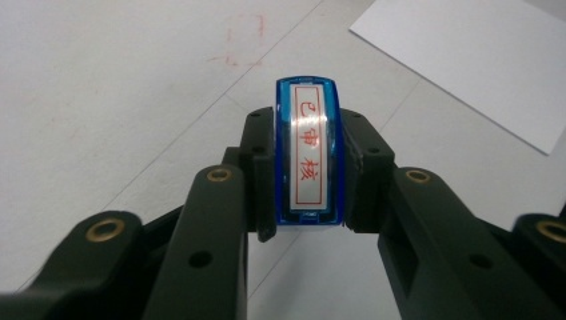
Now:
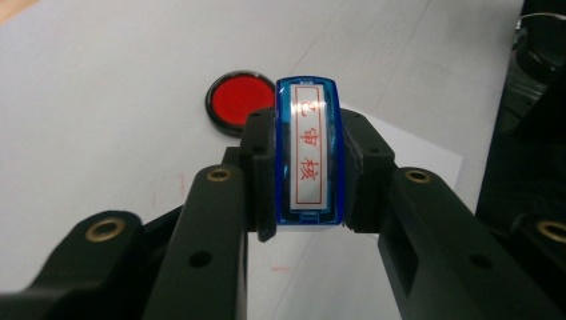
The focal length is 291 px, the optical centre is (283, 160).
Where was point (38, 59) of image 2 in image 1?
out of view
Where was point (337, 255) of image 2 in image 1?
[430, 123]
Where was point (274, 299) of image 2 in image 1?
hidden
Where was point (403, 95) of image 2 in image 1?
out of view
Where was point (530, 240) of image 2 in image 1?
on the gripper
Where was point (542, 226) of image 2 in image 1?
on the gripper
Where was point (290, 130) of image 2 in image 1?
moved
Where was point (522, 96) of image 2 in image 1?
out of view
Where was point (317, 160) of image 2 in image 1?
moved
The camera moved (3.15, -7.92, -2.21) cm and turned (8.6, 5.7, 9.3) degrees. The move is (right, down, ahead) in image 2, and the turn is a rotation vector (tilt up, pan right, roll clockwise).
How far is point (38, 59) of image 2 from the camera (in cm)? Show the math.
Same point in image 1: out of view, so can't triangulate
Estimated depth ≈ 29.0 cm
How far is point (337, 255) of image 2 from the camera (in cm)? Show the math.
Same point in image 1: (430, 123)
Lens distortion: small
Without the rotation = (430, 123) rotated by (-8.6, -5.7, -9.3) degrees = (390, 148)
Parallax in y = 148 − 255 = -107 px
Pixels from centre = 148 − 160 = -12 px
Depth = (focal length × move down − pixels from centre × move ahead) / parallax = (291 × (-7.92) − (-12) × (-2.21)) / (-107) = (-2304.72 − 26.52) / (-107) = -2331.24 / (-107) = 21.8 cm
